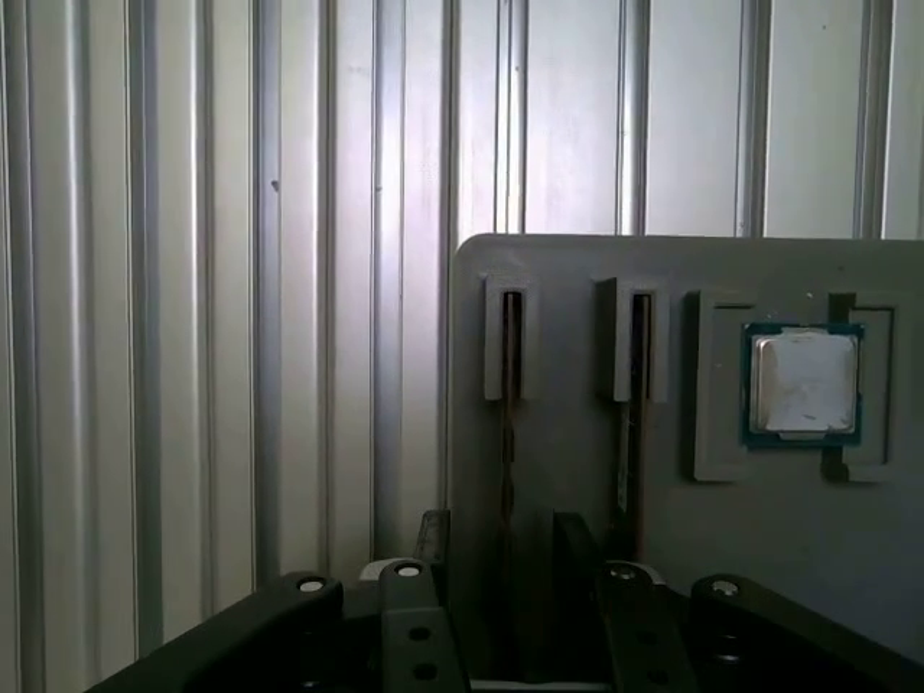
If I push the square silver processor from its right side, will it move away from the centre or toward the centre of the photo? toward the centre
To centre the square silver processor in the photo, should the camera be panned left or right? right
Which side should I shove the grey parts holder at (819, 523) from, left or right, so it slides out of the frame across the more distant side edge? right
